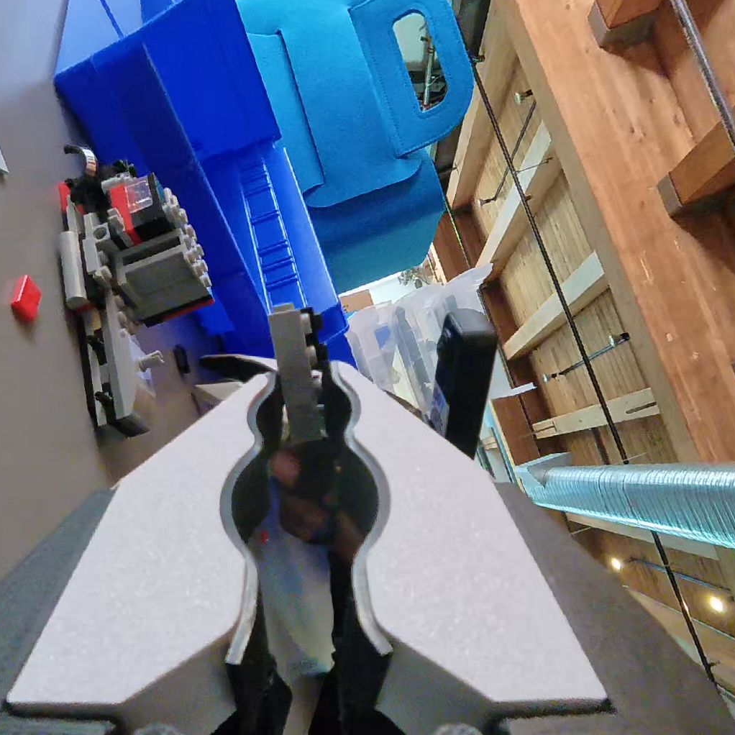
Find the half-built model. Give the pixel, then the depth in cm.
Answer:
[132, 261], 23.0 cm

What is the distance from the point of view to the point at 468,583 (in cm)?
7.7

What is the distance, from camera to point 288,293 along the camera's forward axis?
450 millimetres

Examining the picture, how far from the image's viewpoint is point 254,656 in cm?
7.1

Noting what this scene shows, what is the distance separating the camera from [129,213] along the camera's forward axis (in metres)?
0.226

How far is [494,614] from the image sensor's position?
0.072 m

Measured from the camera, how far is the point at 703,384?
3882 millimetres

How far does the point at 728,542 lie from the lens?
3131mm

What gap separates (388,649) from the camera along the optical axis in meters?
0.067
